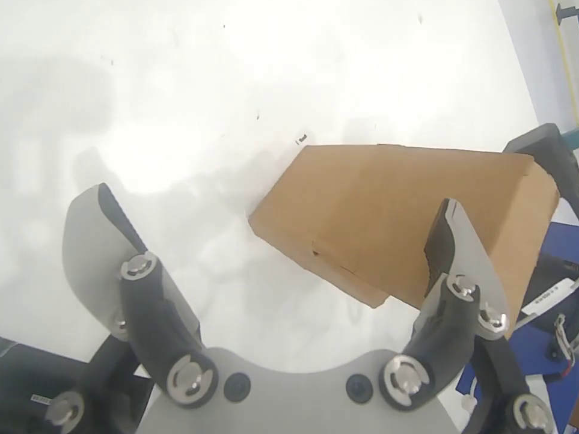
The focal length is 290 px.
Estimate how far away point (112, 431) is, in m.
0.062
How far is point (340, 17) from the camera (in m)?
0.249
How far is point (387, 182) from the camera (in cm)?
15.7
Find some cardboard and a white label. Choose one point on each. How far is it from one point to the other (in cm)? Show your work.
Cardboard: at (352, 214), depth ≈ 16.1 cm
White label: at (550, 297), depth ≈ 16.8 cm
Difference across the image ≈ 13.5 cm
Depth difference = 16.8 − 16.1 = 0.7 cm
Distance = √(difference across the image² + depth difference²) = √(13.5² + 0.7²) = 13.5 cm
